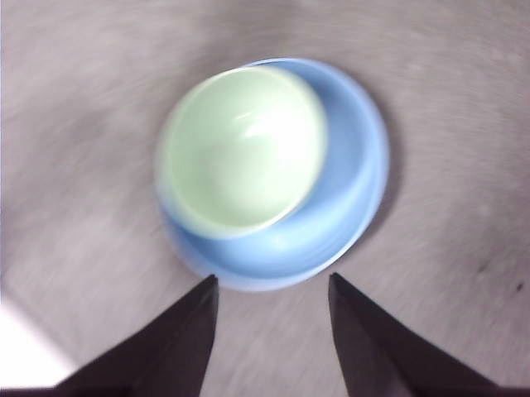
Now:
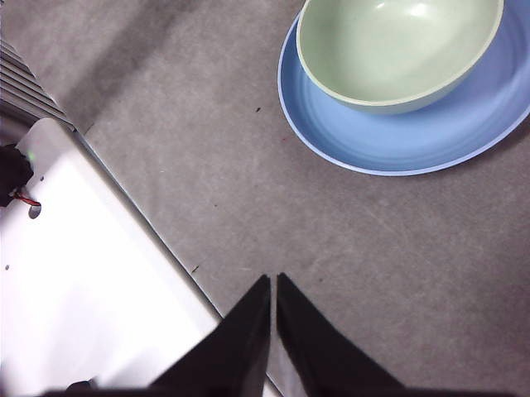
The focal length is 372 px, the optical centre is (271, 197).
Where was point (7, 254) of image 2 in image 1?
out of view
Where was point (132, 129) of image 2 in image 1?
[43, 270]
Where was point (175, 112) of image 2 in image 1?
[80, 246]
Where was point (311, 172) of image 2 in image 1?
hidden
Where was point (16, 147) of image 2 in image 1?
out of view
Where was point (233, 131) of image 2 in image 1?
[137, 256]
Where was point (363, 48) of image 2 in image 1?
[236, 159]
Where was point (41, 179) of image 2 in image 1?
out of view
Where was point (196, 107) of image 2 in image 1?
[99, 237]
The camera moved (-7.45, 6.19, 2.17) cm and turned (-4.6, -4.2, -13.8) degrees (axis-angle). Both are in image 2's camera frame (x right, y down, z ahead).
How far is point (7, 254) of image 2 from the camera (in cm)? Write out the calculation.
Same point in image 1: out of view, so can't triangulate
Estimated depth ≈ 42.4 cm
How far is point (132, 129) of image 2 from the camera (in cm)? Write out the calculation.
Same point in image 1: (43, 270)
Lens distortion: small
Without the rotation = (43, 270) rotated by (4.6, 4.2, 13.8) degrees = (73, 187)
Disparity in x = 73 − 132 = -59 px
Pixels from centre = 73 − 271 = -198 px
Depth = (focal length × move right − pixels from centre × move ahead) ÷ disparity = (372 × (-7.45) − (-198) × 2.17) ÷ (-59) = (-2771.4 − (-429.66)) ÷ (-59) = -2341.74 ÷ (-59) = 39.7 cm
